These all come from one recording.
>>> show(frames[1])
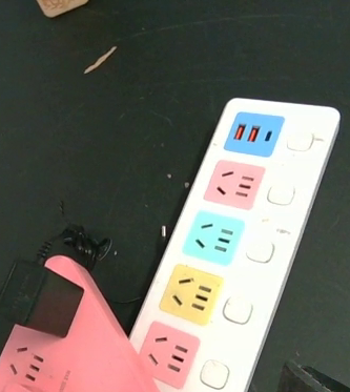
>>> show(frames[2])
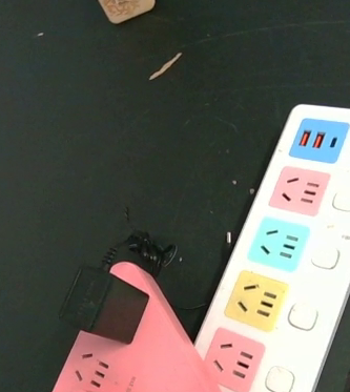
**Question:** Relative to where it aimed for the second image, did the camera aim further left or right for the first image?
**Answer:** Right

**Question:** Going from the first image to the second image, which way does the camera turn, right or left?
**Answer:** Left

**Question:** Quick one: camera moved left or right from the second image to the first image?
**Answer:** Right

